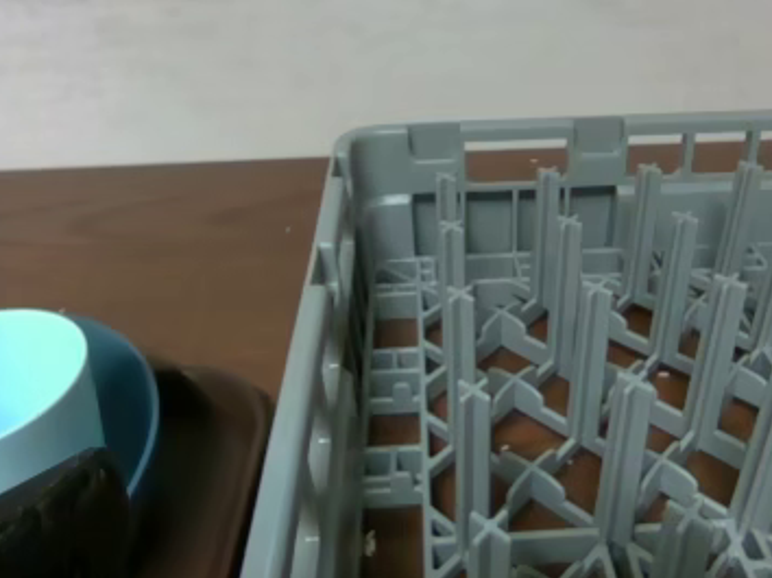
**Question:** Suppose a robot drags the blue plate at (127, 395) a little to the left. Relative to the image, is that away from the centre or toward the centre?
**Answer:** away from the centre

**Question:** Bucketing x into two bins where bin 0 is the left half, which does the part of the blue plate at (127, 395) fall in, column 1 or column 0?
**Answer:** column 0

